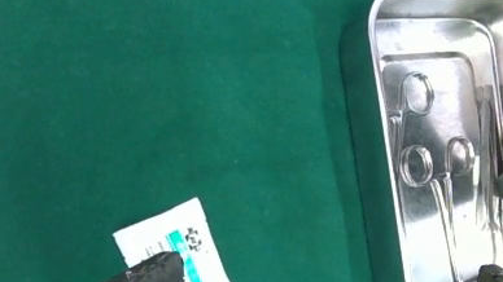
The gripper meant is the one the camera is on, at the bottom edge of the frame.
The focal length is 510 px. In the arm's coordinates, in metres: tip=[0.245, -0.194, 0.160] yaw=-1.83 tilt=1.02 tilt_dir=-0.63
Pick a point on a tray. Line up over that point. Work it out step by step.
Tray: pixel (453, 58)
Going straight down, the gripper lands at: (192, 248)
Error right in the picture ~ 0.188 m
Error up in the picture ~ 0.141 m
Picture right, in the arm's axes = (cos(yaw), sin(yaw)) = (cos(-1.83), sin(-1.83)) = (-0.256, -0.967)
Picture up, in the arm's axes = (-sin(yaw), cos(yaw)) = (0.967, -0.256)
Move = error right * picture right + error up * picture up = 0.188 * (-0.256, -0.967) + 0.141 * (0.967, -0.256) = (0.088, -0.218) m
Target = tip + move = (0.245, -0.194) + (0.088, -0.218) = (0.333, -0.412) m
Length of the move = sqrt(0.088**2 + (-0.218)**2) = 0.235 m
Lined up before the move (within 0.02 m)? 0.235 >= 0.02, so no
